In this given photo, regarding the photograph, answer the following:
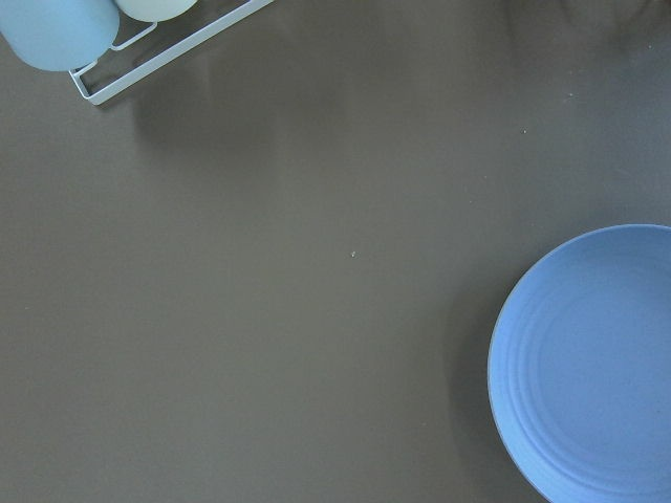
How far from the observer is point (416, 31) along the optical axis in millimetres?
408

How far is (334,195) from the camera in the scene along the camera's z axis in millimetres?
400

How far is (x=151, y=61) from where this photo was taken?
407 millimetres

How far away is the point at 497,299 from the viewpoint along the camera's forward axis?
1.270 feet

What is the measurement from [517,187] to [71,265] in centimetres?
37.2

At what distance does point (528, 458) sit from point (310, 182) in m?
0.270

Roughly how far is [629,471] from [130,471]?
0.386 meters

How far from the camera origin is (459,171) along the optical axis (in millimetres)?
397

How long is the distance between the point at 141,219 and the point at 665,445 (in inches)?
17.62

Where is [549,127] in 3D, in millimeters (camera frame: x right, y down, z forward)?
(174, -103, 396)

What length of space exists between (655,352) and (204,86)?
420mm

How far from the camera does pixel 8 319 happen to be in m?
0.404

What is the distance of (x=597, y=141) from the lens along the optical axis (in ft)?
1.289

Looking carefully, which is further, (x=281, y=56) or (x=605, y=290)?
(x=281, y=56)

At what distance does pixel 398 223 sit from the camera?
395mm

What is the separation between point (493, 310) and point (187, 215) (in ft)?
0.854

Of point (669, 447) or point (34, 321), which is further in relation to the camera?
point (34, 321)

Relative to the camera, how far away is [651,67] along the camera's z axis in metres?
0.396

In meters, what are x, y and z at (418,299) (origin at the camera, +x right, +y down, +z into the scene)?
(0.066, 0.036, 0.389)

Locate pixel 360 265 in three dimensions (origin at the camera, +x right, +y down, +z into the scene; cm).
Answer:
(1.9, 0.9, 39.4)
